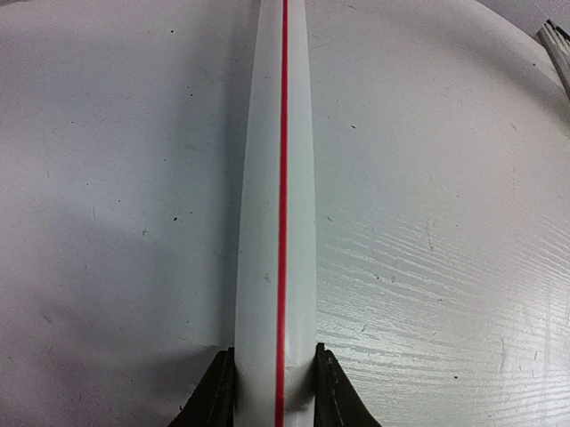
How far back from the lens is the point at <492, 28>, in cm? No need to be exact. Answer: 23 cm.
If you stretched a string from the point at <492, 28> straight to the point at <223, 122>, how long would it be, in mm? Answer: 316 mm.
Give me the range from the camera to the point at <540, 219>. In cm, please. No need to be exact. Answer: 14 cm.
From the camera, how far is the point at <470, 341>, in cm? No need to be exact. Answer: 11 cm.
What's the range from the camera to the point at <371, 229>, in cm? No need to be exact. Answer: 12 cm.
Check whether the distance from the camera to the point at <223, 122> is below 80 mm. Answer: No.
